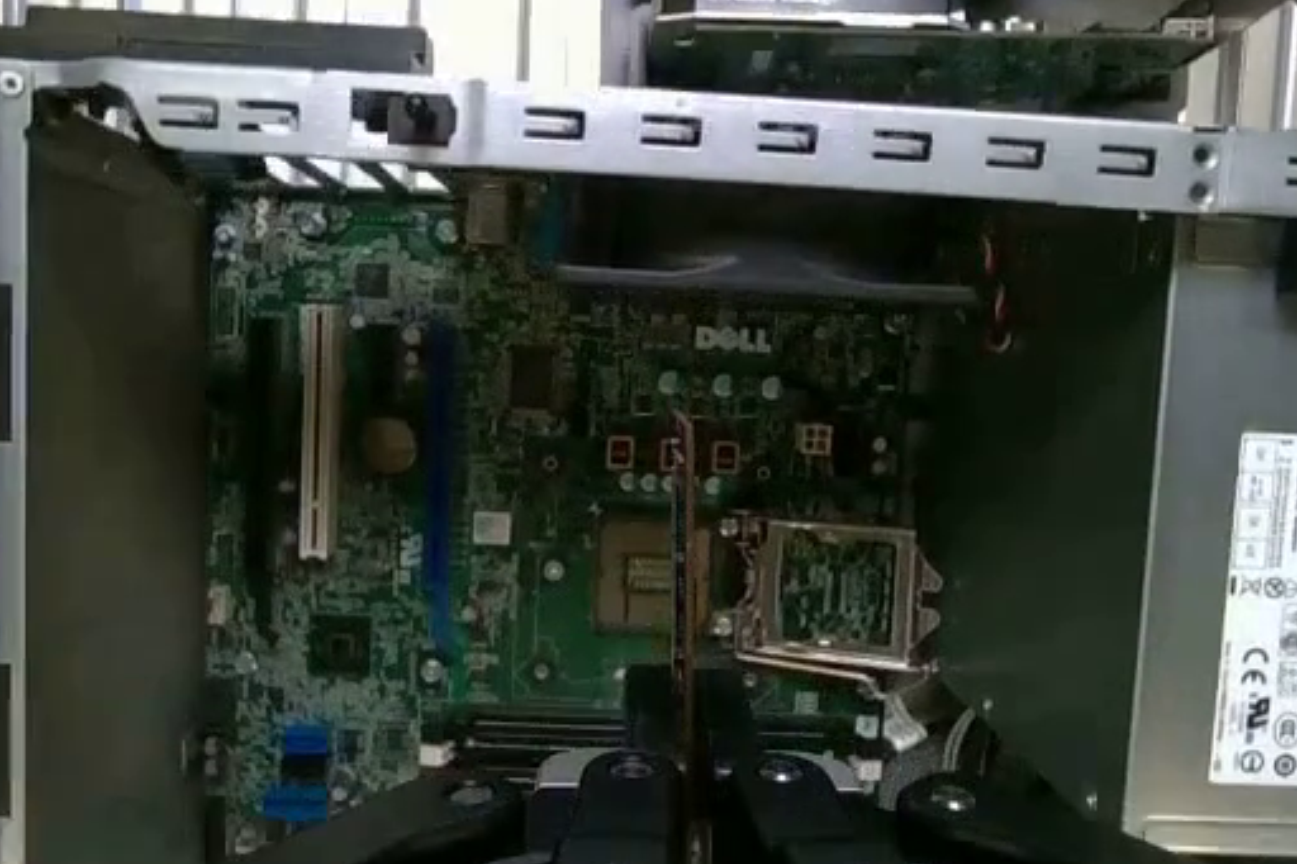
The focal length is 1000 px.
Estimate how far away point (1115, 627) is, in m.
0.226
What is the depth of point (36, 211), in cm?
20.4
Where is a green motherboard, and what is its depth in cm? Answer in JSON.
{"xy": [444, 477], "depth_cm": 35.0}
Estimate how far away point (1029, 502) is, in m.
0.274
